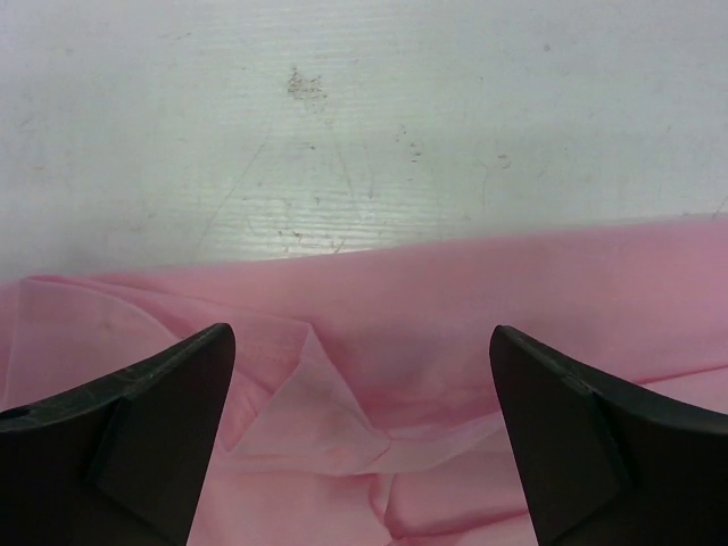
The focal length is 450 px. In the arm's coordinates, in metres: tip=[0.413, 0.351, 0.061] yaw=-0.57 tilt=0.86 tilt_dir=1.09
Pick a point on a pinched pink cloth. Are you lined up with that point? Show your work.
Pinched pink cloth: pixel (362, 437)
Spot straight below the gripper: (366, 313)
Offset right in the image ≈ 0.001 m
Offset up in the image ≈ -0.047 m
Image right, in the arm's axes = (cos(yaw), sin(yaw)) = (cos(-0.57), sin(-0.57)) = (0.842, -0.540)
Image up, in the arm's axes = (-sin(yaw), cos(yaw)) = (0.540, 0.842)
Move = offset right × image right + offset up × image up = 0.001 × (0.842, -0.540) + (-0.047) × (0.540, 0.842) = (-0.025, -0.040) m
New position = tip + move = (0.413, 0.351) + (-0.025, -0.040) = (0.388, 0.311) m
Distance to move = √((-0.025)² + (-0.040)²) = 0.047 m
Lined up (within 0.02 m)? 0.047 ≥ 0.02, so no
